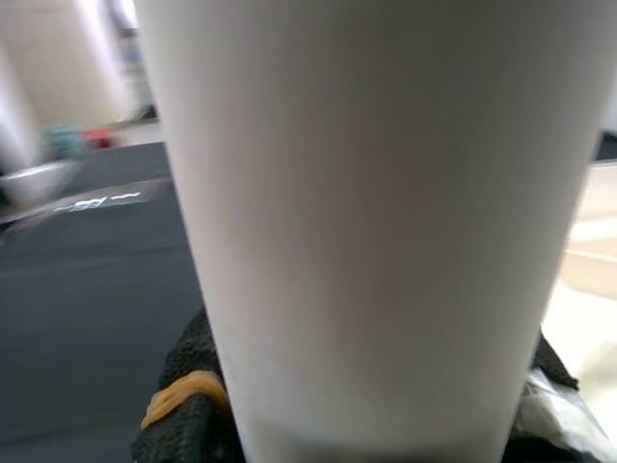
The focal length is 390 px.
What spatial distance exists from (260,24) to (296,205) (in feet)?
0.060

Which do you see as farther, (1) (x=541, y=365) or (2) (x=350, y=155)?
(1) (x=541, y=365)

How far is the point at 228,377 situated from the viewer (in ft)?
0.203

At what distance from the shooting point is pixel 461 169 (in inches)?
1.61

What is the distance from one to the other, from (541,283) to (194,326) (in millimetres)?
58

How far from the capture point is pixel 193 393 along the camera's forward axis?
0.062 meters

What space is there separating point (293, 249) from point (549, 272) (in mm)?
35

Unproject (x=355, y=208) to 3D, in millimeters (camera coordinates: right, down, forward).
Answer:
(5, -2, 43)

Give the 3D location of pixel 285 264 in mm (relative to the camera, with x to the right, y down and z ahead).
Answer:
(-3, 4, 48)

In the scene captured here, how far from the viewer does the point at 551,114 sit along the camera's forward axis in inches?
1.58

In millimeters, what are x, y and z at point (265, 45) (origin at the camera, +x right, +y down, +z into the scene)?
(-4, -17, 37)

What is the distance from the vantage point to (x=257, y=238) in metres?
0.047

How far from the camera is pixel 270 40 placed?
0.122 feet

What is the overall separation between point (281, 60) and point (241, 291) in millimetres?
30

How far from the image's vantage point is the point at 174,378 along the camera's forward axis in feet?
0.210

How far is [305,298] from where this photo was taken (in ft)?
0.162

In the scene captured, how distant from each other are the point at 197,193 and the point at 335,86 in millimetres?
22

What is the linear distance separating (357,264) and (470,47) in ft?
0.083

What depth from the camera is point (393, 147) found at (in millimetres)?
40

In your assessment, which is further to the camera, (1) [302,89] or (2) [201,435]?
(2) [201,435]

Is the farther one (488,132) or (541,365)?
(541,365)
